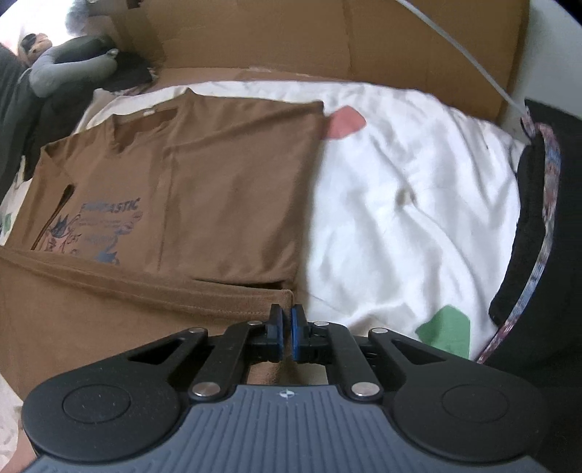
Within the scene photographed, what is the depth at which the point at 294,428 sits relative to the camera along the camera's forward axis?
43 mm

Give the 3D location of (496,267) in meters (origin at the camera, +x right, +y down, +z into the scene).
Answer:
(0.170, 0.021, 0.171)

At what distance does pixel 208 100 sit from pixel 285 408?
39.4 cm

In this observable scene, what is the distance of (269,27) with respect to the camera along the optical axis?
0.341 metres

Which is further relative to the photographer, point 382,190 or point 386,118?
point 386,118

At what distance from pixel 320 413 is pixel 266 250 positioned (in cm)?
16.8

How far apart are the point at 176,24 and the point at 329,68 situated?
0.373 meters

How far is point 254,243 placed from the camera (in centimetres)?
21.5

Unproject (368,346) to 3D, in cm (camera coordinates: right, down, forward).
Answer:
(2.6, 3.4, 8.2)

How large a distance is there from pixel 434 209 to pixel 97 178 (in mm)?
436

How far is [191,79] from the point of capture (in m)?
0.472

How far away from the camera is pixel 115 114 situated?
1.295 feet

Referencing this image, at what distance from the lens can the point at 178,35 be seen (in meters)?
0.435

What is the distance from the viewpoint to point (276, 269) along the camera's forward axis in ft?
0.664

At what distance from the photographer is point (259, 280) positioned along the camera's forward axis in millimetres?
198

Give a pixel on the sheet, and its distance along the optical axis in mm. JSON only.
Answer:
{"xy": [400, 218], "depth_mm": 211}

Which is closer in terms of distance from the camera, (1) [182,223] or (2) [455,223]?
(2) [455,223]

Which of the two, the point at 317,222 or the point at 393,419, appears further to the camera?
the point at 317,222

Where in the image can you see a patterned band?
(550, 218)

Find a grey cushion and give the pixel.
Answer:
(66,69)
